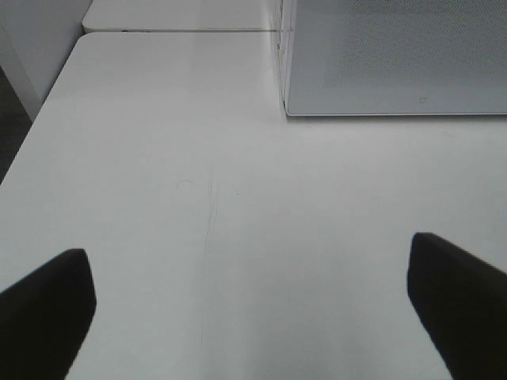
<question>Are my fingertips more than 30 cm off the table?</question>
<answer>Nope.</answer>
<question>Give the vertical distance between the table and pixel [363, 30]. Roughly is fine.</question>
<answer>It's 14 cm up.</answer>
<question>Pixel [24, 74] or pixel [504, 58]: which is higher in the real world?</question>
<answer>It's pixel [504, 58].</answer>
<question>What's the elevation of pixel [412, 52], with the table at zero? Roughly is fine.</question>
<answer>Its height is 11 cm.</answer>
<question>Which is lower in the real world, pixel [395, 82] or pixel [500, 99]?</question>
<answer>Pixel [500, 99] is lower.</answer>
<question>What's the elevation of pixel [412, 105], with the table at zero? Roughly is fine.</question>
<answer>It's 3 cm up.</answer>
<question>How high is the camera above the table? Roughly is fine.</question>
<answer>It's 36 cm up.</answer>
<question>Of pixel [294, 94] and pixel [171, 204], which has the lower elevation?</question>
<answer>It's pixel [171, 204].</answer>
